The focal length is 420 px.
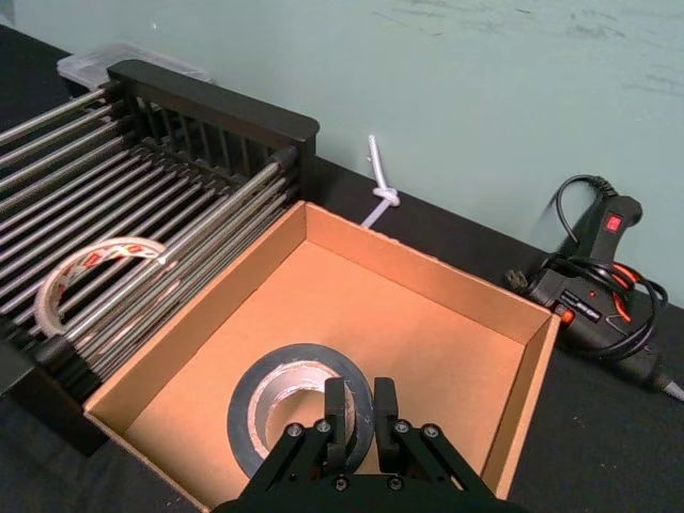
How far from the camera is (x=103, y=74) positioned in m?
0.451

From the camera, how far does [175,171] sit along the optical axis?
0.395 m

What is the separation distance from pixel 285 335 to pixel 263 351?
0.75 inches

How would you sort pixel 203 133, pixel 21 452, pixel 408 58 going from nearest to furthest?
pixel 21 452, pixel 408 58, pixel 203 133

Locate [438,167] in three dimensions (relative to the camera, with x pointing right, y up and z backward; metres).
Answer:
(0.084, 0.086, -0.377)

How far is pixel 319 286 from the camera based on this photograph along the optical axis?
1.056ft

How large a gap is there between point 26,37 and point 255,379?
750 millimetres

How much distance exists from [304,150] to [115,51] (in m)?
0.347

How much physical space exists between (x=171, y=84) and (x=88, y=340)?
9.53 inches

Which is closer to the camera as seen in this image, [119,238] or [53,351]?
[53,351]

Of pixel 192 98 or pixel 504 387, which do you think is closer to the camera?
pixel 504 387

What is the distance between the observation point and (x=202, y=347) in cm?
28.3

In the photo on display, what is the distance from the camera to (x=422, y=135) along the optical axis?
36.7 cm

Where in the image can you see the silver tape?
(281,398)

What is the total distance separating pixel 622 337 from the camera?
26.6 centimetres

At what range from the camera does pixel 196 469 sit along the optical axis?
0.232 m

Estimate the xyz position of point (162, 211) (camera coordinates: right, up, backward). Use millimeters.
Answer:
(-154, 44, -354)

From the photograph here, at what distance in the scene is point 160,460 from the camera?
235 mm
